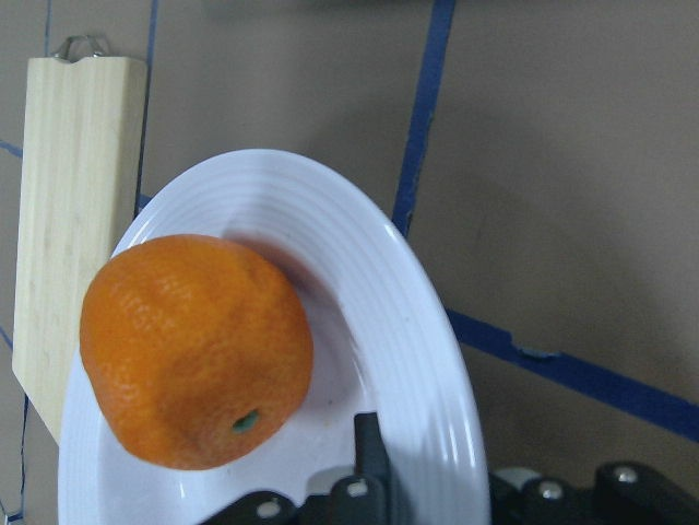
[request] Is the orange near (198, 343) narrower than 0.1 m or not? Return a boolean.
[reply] true
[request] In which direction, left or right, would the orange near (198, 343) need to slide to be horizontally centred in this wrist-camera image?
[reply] right
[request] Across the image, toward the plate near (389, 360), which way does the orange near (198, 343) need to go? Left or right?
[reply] right
